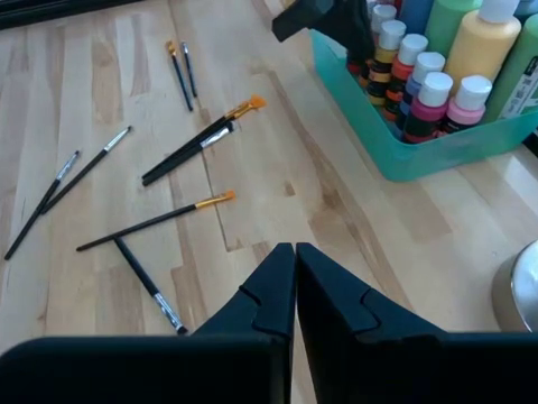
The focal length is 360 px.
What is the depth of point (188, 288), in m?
0.34
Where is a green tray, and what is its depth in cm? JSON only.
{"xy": [407, 162], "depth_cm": 36.2}
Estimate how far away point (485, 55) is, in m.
0.33
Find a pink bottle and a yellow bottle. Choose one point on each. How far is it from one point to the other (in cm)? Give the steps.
Pink bottle: pixel (466, 104), depth ≈ 33.4 cm
Yellow bottle: pixel (489, 29), depth ≈ 31.6 cm
Offset in the image plane ≈ 6.2 cm
Depth offset = 33.4 - 31.6 = 1.8 cm
Distance = √(offset in the image plane² + depth offset²) = √(6.2² + 1.8²) = 6.5 cm
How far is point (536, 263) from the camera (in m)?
0.30
